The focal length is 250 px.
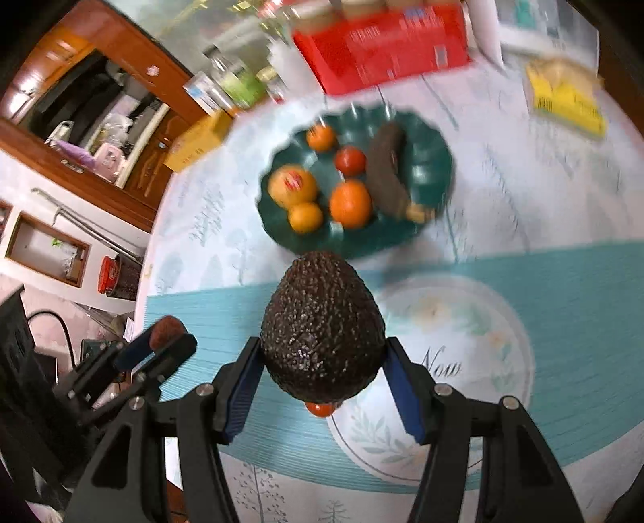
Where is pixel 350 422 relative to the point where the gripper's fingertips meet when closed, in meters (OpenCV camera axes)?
(0.025, 0.101, 0.074)

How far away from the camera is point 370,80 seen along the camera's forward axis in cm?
30.5

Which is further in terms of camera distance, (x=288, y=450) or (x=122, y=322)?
(x=122, y=322)

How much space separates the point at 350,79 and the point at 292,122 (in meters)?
0.130

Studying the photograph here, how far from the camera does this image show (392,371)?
0.321ft

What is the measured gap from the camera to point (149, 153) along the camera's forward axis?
3.442ft

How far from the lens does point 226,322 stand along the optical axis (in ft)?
0.976

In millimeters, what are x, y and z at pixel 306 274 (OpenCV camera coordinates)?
(-7, -1, 102)

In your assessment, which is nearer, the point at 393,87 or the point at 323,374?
the point at 323,374

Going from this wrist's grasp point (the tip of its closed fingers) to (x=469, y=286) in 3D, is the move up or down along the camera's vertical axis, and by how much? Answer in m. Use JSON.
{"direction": "up", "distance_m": 0.028}

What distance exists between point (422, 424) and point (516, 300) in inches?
7.32

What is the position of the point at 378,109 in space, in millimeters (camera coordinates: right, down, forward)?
(76, -227, 272)

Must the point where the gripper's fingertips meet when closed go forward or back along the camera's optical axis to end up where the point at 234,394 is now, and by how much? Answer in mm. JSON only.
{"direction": "back", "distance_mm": 56}

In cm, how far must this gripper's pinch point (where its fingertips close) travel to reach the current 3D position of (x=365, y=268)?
12.9

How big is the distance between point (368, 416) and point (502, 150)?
1.094 ft

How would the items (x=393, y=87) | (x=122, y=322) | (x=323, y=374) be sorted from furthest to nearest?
1. (x=122, y=322)
2. (x=393, y=87)
3. (x=323, y=374)

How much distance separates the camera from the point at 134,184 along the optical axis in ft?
3.184

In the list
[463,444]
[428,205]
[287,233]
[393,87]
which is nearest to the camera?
[463,444]

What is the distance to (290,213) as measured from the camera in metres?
0.260

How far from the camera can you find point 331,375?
3.50 inches

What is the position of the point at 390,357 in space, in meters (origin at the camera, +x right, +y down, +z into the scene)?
(0.029, 0.035, 0.102)

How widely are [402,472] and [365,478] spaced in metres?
0.037

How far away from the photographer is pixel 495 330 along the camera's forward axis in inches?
6.91

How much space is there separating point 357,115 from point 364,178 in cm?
11.4

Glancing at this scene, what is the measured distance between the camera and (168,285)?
38.1cm

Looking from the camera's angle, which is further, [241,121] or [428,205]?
[241,121]

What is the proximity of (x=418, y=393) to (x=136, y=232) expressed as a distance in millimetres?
1580
